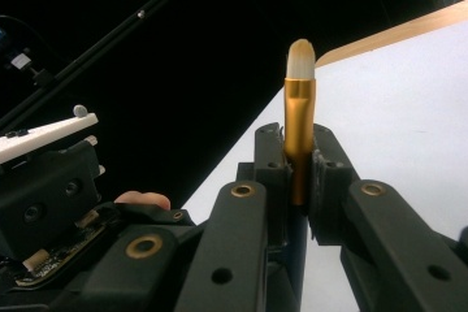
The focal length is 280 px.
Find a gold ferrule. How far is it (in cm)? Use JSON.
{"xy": [299, 89], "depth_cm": 9.5}
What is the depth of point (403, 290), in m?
0.049
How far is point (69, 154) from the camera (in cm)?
13.9
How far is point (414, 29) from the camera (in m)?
0.425
